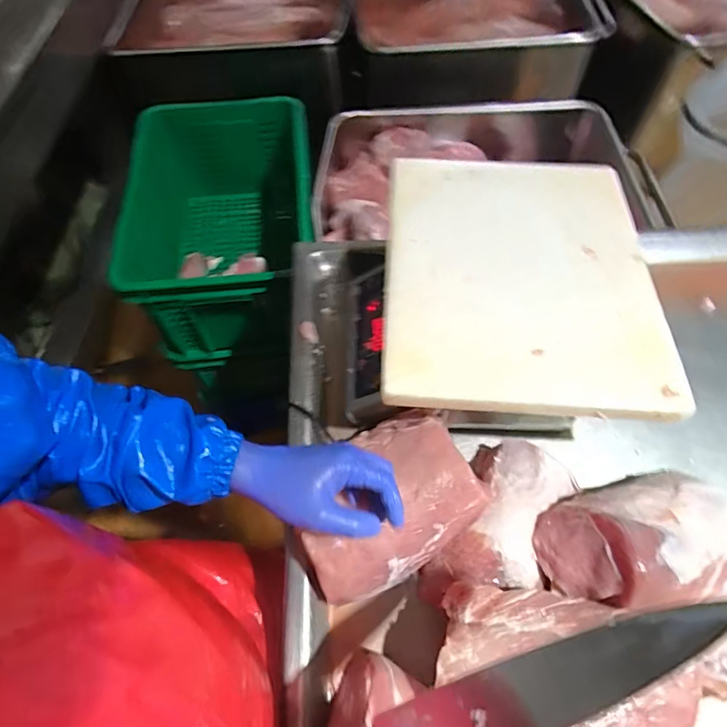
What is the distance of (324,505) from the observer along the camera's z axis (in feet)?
1.26

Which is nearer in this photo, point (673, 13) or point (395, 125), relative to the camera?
point (395, 125)

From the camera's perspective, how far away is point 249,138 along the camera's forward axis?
3.564 feet

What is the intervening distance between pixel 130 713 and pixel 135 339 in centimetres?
158.6

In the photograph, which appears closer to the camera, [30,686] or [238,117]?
[30,686]

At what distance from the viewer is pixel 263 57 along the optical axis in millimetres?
1294

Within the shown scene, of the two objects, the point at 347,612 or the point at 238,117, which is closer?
the point at 347,612

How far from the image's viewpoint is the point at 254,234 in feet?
4.02

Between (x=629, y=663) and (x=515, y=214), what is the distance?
49.7 centimetres

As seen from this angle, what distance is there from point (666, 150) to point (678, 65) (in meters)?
0.26

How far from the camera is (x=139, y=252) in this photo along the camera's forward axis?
1.22 meters

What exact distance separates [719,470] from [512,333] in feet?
1.03

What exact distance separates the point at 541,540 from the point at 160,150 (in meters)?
1.14

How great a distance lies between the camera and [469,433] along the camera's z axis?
580 millimetres

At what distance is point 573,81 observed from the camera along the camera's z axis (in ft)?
4.33

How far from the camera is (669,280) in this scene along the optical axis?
67.4 cm

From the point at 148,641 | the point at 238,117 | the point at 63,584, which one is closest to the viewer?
the point at 63,584

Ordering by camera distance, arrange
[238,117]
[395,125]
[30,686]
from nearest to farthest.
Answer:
[30,686], [238,117], [395,125]

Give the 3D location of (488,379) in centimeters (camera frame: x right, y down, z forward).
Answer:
(12.5, 1.6, 46.2)

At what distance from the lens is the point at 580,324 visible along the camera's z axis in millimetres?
504

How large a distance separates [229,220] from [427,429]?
95.5 cm

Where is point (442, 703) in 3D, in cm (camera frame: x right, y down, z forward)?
(5.3, 22.7, 30.8)

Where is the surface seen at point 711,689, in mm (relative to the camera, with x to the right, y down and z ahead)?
(295, 277, 392)
